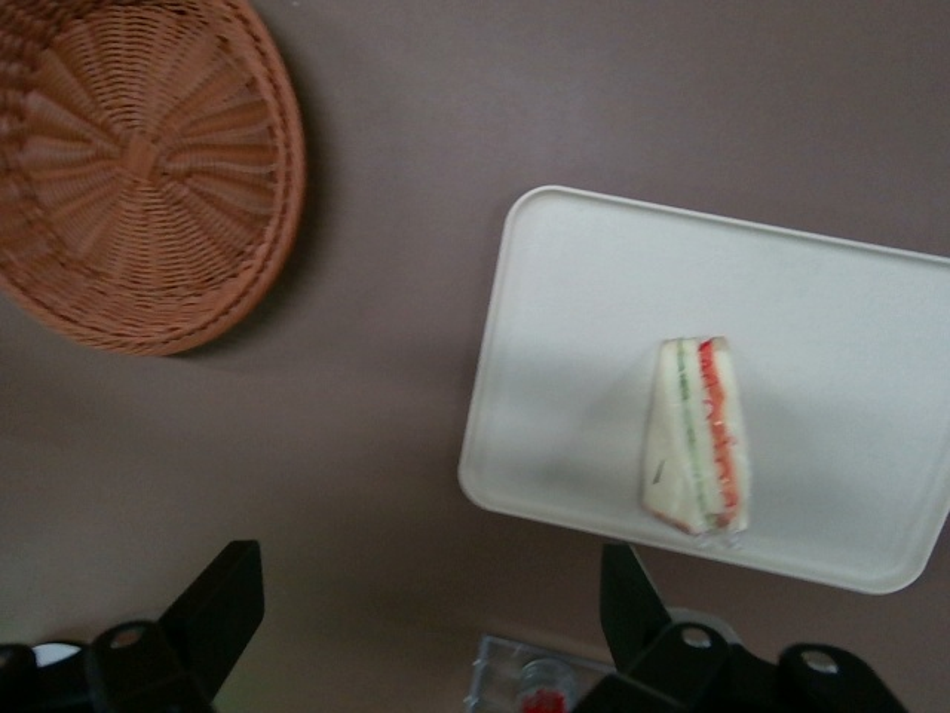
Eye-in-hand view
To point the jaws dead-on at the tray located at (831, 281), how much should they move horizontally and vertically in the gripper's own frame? 27 cm right, then 7 cm up
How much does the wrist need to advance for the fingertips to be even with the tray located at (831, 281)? 27 cm
